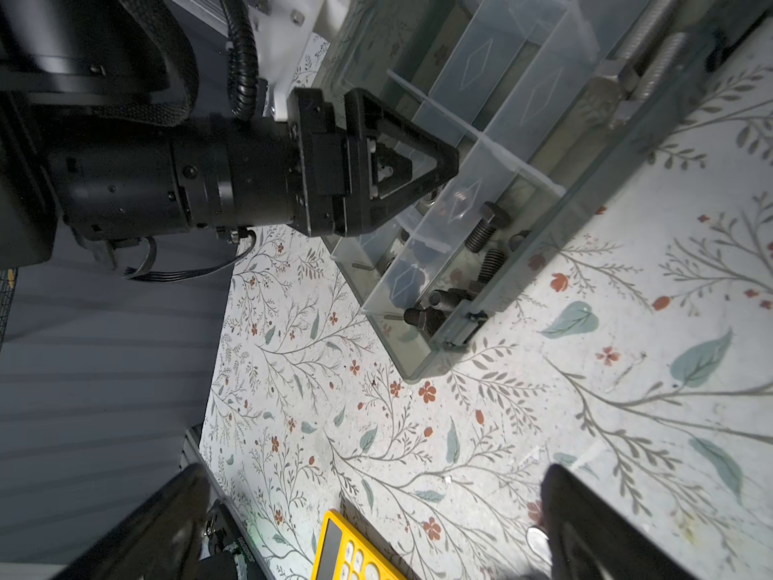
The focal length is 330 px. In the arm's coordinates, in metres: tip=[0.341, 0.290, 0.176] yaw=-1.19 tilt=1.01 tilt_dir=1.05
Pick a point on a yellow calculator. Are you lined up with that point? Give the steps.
Yellow calculator: pixel (351, 568)
Going straight down, the gripper lands at: (559, 428)
Offset right in the image: about -0.182 m
Offset up in the image: about -0.121 m
Image right, in the arm's axes = (cos(yaw), sin(yaw)) = (cos(-1.19), sin(-1.19)) = (0.372, -0.928)
Image up, in the arm's axes = (-sin(yaw), cos(yaw)) = (0.928, 0.372)
Move = offset right * image right + offset up * image up = -0.182 * (0.372, -0.928) + (-0.121) * (0.928, 0.372) = (-0.180, 0.124) m
Goal = tip + move = (0.341, 0.290) + (-0.180, 0.124) = (0.161, 0.414) m
Length of the move = sqrt((-0.180)^2 + 0.124^2) = 0.219 m
Lined up (within 0.02 m)? 0.219 >= 0.02, so no
